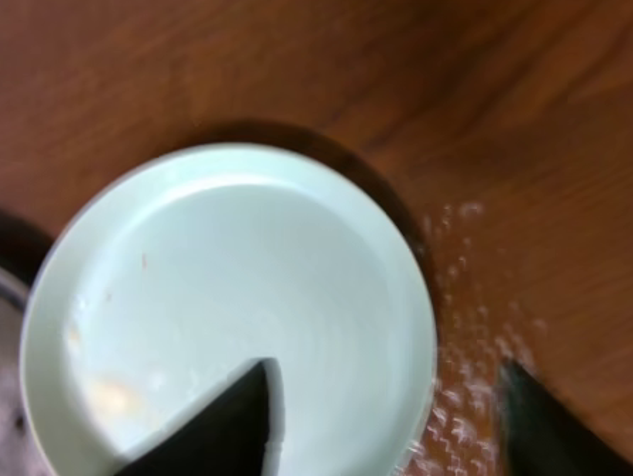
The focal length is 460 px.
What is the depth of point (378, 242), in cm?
22.9
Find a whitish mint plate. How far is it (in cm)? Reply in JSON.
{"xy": [227, 318], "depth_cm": 23.7}
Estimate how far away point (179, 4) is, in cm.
24.8
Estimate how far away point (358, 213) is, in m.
0.229
